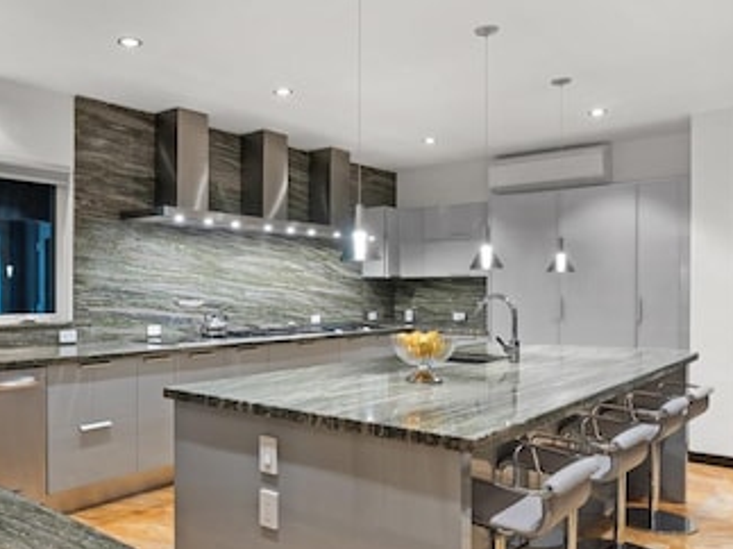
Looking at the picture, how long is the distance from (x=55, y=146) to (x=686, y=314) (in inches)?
183

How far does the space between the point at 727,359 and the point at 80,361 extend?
442 cm

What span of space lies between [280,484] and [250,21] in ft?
7.45

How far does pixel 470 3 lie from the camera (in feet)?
10.8

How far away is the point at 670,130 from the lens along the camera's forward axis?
590 cm

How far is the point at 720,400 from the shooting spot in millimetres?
5291

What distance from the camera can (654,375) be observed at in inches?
127

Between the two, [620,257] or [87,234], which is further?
[620,257]

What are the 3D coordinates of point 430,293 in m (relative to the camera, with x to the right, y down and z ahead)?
(0.60, 0.21, 7.22)

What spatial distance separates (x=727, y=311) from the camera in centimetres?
533

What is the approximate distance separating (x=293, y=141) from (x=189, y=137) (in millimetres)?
1401

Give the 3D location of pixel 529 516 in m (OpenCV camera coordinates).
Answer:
(0.45, 0.69, 2.05)

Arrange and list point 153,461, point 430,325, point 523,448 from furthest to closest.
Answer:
point 430,325, point 153,461, point 523,448

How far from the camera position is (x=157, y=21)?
3329 mm

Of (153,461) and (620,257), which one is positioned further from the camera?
(620,257)

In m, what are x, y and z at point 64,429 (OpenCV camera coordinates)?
(-1.65, 0.85, 3.58)

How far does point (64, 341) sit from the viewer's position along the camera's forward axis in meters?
4.14

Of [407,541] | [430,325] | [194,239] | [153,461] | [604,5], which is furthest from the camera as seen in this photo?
[430,325]

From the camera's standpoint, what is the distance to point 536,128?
5771 mm

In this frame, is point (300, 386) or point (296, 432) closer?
point (296, 432)

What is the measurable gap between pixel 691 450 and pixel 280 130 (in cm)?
394

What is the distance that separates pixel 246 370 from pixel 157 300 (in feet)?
2.94

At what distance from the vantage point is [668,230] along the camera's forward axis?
18.5ft
